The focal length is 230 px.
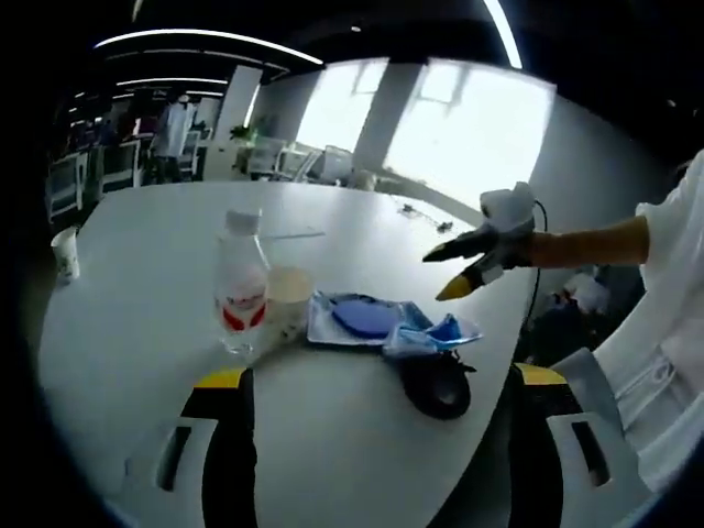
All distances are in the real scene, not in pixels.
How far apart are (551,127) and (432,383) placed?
2631mm

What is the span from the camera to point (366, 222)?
0.872 metres

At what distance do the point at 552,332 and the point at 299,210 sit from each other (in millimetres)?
1670

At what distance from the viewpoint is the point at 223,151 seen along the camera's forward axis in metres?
2.281

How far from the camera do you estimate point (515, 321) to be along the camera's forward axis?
1.865ft

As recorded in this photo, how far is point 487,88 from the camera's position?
5.973ft

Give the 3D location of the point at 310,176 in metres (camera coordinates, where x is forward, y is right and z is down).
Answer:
(2.412, -0.722, -1.072)

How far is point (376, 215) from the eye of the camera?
40.34 inches

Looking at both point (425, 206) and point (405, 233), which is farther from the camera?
point (425, 206)

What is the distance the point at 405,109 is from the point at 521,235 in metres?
3.104

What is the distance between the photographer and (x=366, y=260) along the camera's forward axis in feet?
1.942

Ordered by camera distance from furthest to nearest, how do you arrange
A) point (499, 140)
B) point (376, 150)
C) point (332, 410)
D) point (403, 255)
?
point (376, 150), point (499, 140), point (403, 255), point (332, 410)

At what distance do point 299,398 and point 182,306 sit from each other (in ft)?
0.724

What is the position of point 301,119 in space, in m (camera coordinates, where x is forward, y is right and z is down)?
(3.832, -1.476, -3.082)

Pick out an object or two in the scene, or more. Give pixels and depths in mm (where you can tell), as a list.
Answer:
- clear water bottle [241,288]
- white round table [143,220]
- paper cup [288,301]: 240 mm
- crumpled blue wrapper [435,333]

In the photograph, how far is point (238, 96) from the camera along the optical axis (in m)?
3.585

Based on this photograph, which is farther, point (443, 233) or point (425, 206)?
point (425, 206)

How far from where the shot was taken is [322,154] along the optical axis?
7.518 ft
